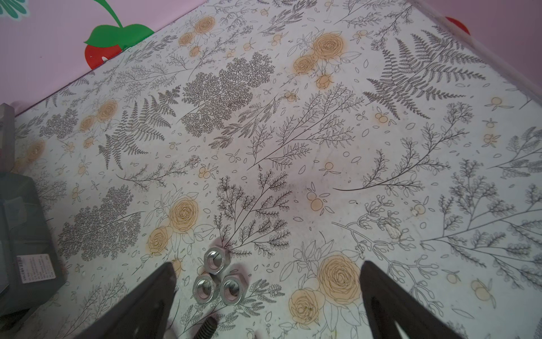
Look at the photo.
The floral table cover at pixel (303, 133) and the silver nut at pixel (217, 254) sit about 0.162 meters from each other.
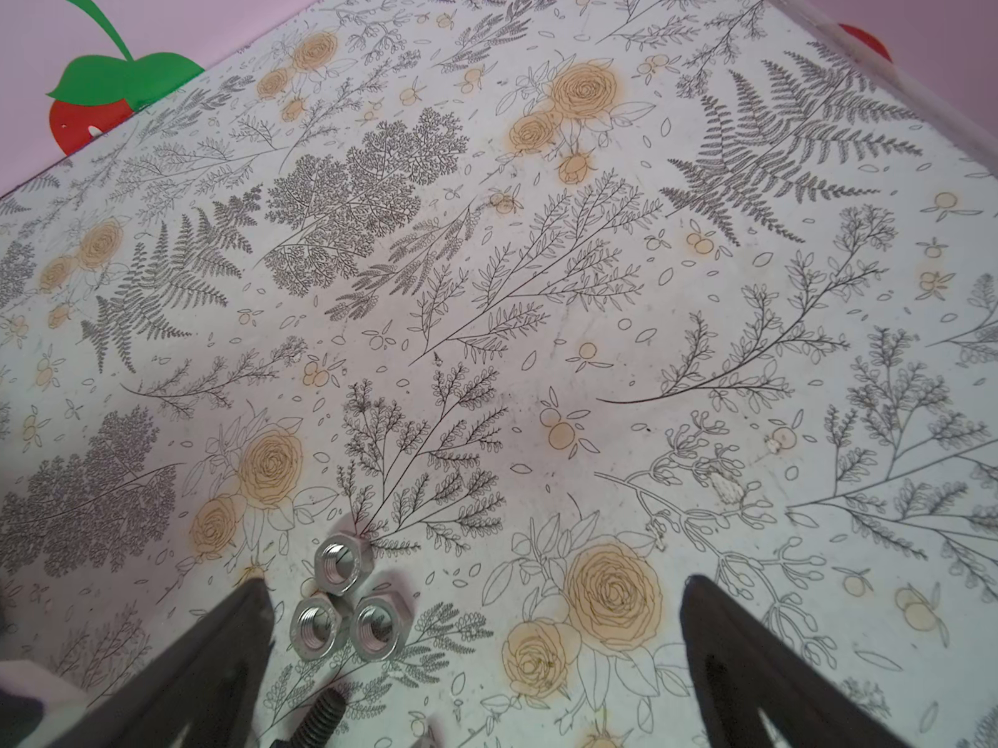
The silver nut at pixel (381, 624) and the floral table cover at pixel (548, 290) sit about 0.174 meters from each other.
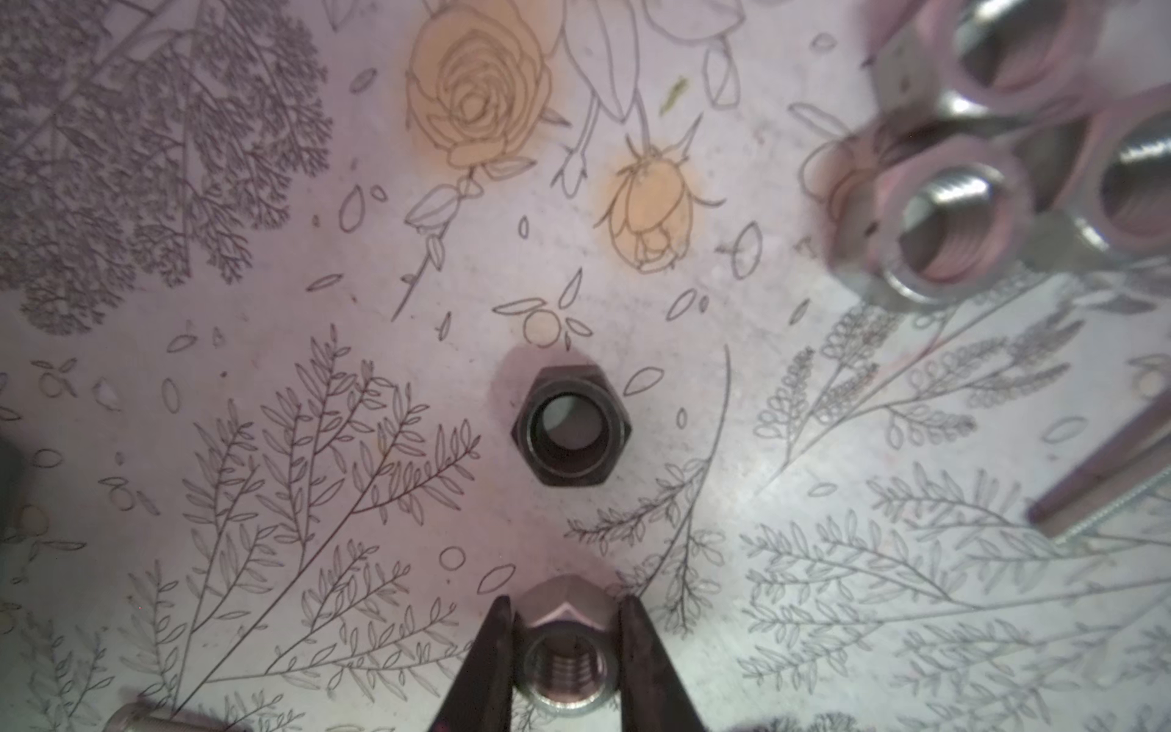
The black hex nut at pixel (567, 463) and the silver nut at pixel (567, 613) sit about 0.030 meters from each other.
